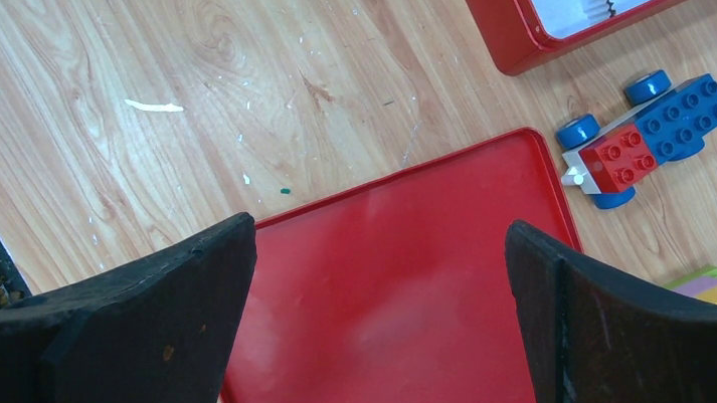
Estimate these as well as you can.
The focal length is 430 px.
**Question:** Can you confirm the jaws are lined up with the red box at (521,44) to within 0.05 m?
**Answer:** no

**Question:** Tell me the gap between the fingertips and the red tray at (378,331). Give it in m.
**Answer:** 0.153

**Question:** Tell me whether the jaws would still fall short of the red box at (521,44) once pushed 0.099 m along their axis.
**Answer:** yes

